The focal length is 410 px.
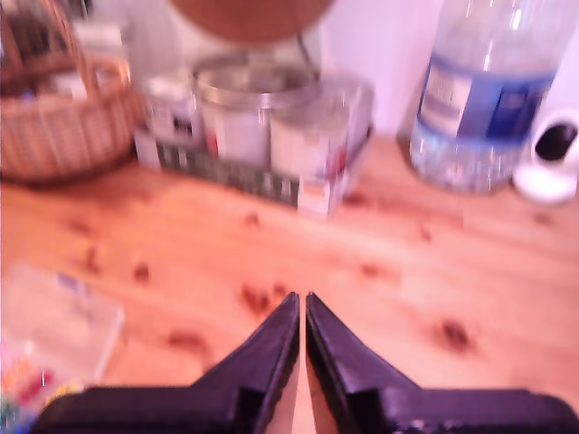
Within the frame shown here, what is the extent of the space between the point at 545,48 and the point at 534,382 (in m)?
0.36

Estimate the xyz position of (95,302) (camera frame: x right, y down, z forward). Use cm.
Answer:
(-19.8, 8.2, 40.6)

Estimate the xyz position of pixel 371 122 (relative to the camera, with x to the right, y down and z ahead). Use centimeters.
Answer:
(11.4, -14.5, 61.5)

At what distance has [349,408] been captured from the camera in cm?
7.0

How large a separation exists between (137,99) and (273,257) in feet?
1.01

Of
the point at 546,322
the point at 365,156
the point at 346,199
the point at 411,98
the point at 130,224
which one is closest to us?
the point at 546,322

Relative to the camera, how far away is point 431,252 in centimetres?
48.6

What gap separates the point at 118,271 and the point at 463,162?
17.88 inches

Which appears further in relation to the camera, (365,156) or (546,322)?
(365,156)

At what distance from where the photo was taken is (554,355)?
1.245 ft

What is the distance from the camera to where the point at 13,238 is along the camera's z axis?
1.558 feet

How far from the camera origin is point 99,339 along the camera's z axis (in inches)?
14.69

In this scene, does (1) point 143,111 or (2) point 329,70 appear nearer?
(1) point 143,111

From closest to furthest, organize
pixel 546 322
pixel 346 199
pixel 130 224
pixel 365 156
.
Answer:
pixel 546 322 → pixel 130 224 → pixel 346 199 → pixel 365 156

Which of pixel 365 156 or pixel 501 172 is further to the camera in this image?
pixel 365 156

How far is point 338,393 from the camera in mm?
79

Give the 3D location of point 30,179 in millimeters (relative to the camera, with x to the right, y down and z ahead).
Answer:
(-355, -53, 551)

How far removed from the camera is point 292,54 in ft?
2.23

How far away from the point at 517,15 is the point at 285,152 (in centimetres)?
29.5

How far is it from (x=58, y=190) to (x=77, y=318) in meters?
0.24

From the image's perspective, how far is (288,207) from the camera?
54.3 centimetres

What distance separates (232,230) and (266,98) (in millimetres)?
175

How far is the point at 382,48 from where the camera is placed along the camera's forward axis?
63.8 cm
